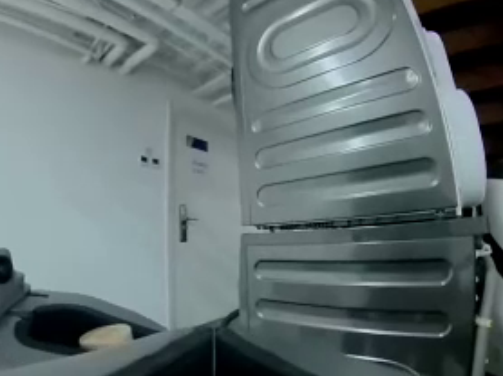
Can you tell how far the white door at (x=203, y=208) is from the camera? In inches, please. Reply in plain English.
About 100.1 in from the camera.
